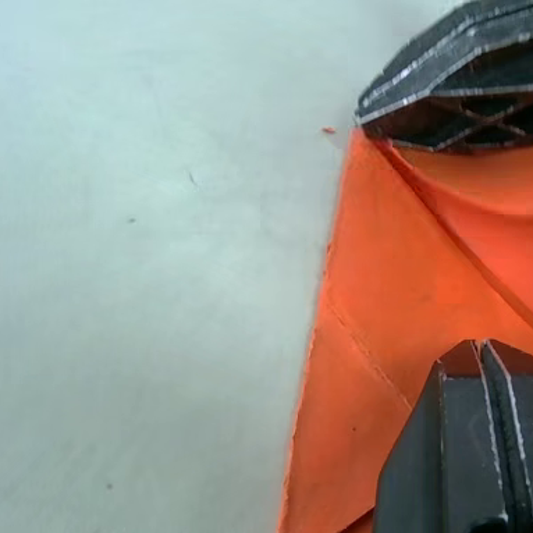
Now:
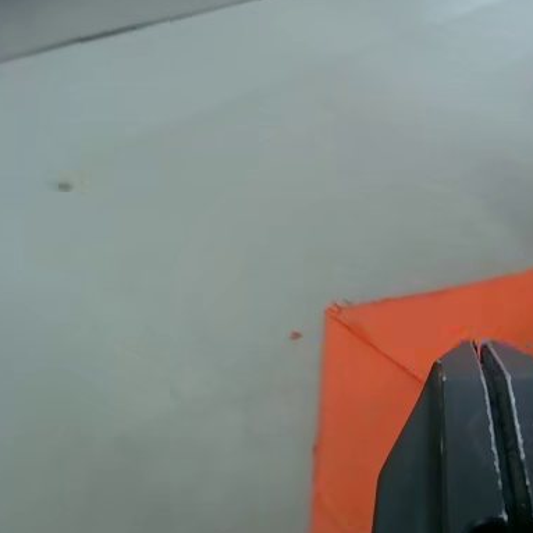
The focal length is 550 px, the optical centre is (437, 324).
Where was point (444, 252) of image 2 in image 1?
hidden
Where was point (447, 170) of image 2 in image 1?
hidden
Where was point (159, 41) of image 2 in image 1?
out of view
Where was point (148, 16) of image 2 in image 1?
out of view
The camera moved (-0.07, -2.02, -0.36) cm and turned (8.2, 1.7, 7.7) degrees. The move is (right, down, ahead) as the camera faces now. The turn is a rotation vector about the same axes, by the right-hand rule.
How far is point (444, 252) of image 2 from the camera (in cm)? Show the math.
Match in image 1: hidden, so can't triangulate
Depth by eye ≈ 17.3 cm
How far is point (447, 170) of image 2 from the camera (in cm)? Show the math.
Match in image 1: hidden, so can't triangulate
Depth by eye ≈ 20.7 cm
